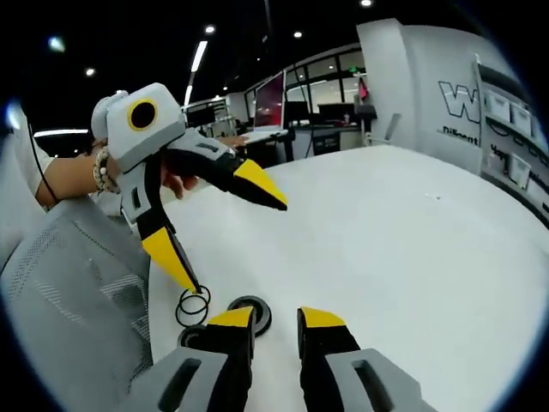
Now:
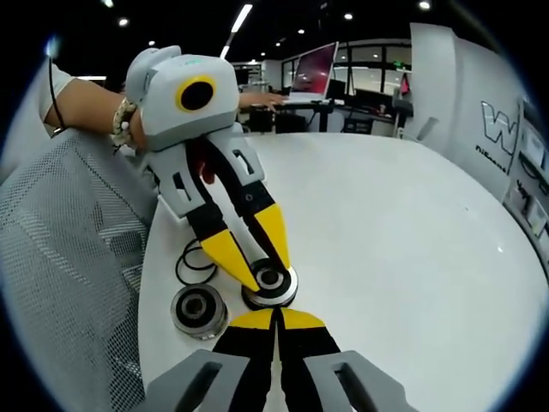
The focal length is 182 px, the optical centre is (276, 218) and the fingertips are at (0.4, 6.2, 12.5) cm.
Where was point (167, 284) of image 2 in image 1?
[171, 328]
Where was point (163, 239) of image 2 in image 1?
[160, 290]
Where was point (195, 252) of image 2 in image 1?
[188, 300]
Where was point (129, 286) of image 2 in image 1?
[140, 336]
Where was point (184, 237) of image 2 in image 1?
[177, 288]
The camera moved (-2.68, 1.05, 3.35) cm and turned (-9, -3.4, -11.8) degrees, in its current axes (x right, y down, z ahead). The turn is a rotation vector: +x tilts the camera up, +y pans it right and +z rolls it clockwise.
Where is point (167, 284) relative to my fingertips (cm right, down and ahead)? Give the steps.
Match in image 1: (171, 328)
Lens distortion: too large to triangulate
Depth ≈ 13.7 cm
Right of the camera ≈ -10.0 cm
Down from the camera ≈ 6.1 cm
From the fingertips = (right, down, depth) - fingertips = (-10.0, 6.1, 13.7) - (0.4, 6.2, 12.5) = (-10.4, -0.1, 1.2) cm
If I closed now, would that point be between the fingertips? no
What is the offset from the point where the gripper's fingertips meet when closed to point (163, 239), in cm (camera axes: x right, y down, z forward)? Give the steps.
Match in image 1: (160, 290)
Lens distortion: too large to triangulate
Depth ≈ 17.9 cm
Right of the camera ≈ -13.1 cm
Down from the camera ≈ 2.5 cm
From the fingertips = (right, down, depth) - fingertips = (-13.1, 2.5, 17.9) - (0.4, 6.2, 12.5) = (-13.5, -3.7, 5.4) cm
If I closed now, would that point be between the fingertips? no
